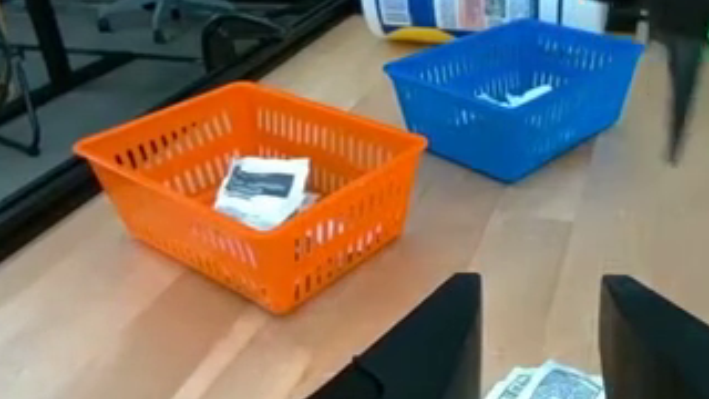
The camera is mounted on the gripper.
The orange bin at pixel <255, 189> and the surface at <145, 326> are 9.0 cm apart.
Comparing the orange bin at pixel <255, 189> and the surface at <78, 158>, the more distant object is the surface at <78, 158>.
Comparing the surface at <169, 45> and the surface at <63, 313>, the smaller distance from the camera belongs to the surface at <63, 313>.
